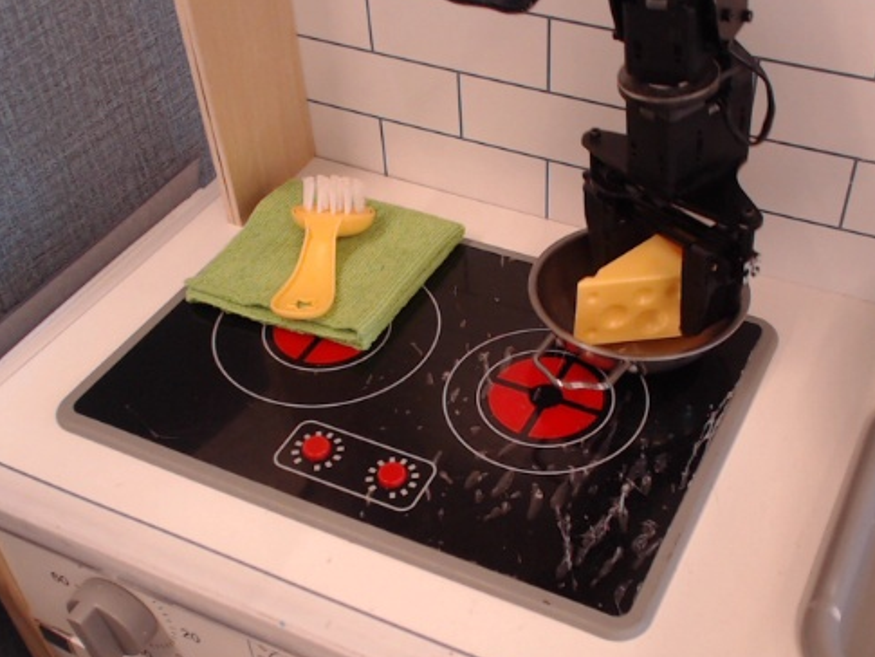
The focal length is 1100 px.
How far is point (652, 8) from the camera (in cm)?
40.7
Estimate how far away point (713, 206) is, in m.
0.444
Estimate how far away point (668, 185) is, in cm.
45.0
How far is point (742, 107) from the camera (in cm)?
45.1
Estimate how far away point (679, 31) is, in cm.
40.8
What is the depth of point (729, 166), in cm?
46.4
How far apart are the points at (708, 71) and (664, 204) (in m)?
0.065
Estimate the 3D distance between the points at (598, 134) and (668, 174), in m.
0.060
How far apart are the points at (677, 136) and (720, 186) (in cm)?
3.2
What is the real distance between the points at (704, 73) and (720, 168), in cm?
4.6
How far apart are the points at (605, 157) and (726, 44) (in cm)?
8.0
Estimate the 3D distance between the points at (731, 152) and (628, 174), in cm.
4.4
